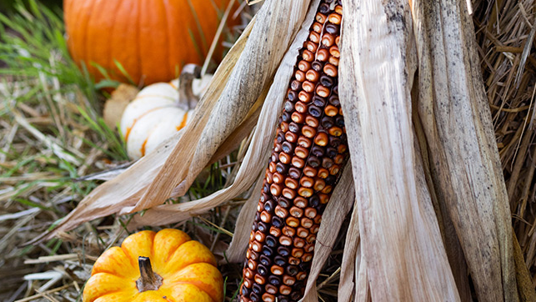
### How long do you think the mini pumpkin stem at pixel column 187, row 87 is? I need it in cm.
3.2

